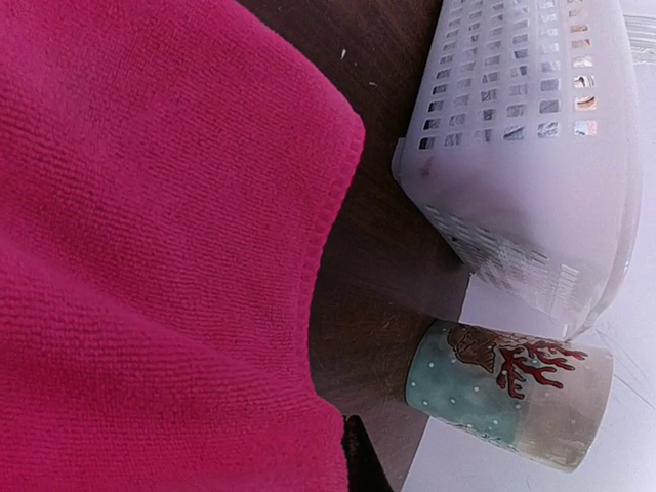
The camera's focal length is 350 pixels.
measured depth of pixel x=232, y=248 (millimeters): 91
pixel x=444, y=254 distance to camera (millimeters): 245
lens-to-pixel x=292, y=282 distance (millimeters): 102
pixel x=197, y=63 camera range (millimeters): 75
